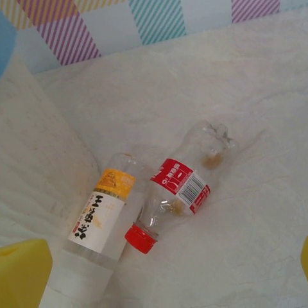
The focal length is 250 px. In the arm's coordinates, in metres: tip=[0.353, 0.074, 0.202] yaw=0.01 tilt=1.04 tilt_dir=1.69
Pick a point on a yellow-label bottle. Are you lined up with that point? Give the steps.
Yellow-label bottle: at (104, 215)
Spot straight below the gripper: (210, 292)
Gap right in the image ≈ -0.095 m
Gap up in the image ≈ 0.066 m
Image right, in the arm's axes = (cos(yaw), sin(yaw)) = (cos(0.01), sin(0.01)) = (1.000, 0.010)
Image up, in the arm's axes = (-sin(yaw), cos(yaw)) = (-0.010, 1.000)
Move = gap right × image right + gap up × image up = -0.095 × (1.000, 0.010) + 0.066 × (-0.010, 1.000) = (-0.096, 0.065) m
Target = tip + move = (0.353, 0.074) + (-0.096, 0.065) = (0.257, 0.139) m
Distance to move = √((-0.096)² + 0.065²) = 0.116 m
Lined up (within 0.02 m)? 0.116 ≥ 0.02, so no
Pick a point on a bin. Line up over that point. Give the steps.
Bin: at (13, 147)
Spot straight below the gripper: (210, 292)
Gap right in the image ≈ -0.127 m
Gap up in the image ≈ 0.084 m
Image right, in the arm's axes = (cos(yaw), sin(yaw)) = (cos(0.01), sin(0.01)) = (1.000, 0.010)
Image up, in the arm's axes = (-sin(yaw), cos(yaw)) = (-0.010, 1.000)
Move = gap right × image right + gap up × image up = -0.127 × (1.000, 0.010) + 0.084 × (-0.010, 1.000) = (-0.128, 0.083) m
Target = tip + move = (0.353, 0.074) + (-0.128, 0.083) = (0.225, 0.157) m
Distance to move = √((-0.128)² + 0.083²) = 0.153 m
Already lined up (within 0.02 m)? 0.153 ≥ 0.02, so no
